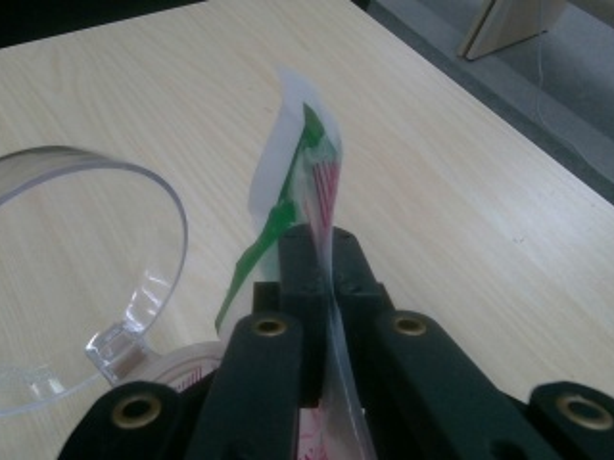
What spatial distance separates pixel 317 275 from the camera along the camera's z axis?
0.088 meters

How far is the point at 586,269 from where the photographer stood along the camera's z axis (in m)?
0.340

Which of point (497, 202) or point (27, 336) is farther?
point (497, 202)

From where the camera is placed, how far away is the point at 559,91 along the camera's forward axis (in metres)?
1.564

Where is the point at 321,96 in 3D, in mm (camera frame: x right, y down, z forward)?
(13, -127, 400)

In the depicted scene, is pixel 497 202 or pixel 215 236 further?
pixel 497 202

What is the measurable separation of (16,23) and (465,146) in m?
0.486

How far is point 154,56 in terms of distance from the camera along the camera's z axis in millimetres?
391

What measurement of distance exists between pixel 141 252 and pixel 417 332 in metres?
0.247

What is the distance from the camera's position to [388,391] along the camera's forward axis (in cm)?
6.3

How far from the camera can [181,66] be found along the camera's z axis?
38.9 centimetres

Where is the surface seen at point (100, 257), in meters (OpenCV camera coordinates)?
(-0.139, 0.019, 0.271)

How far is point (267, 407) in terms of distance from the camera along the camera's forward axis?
0.176ft

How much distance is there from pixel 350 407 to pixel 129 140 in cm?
31.7

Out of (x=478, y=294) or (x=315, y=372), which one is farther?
(x=478, y=294)

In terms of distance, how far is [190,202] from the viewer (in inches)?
12.13

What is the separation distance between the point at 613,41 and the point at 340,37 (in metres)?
1.918

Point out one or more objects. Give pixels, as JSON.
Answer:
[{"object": "clear plastic cup", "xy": [31, 278]}]
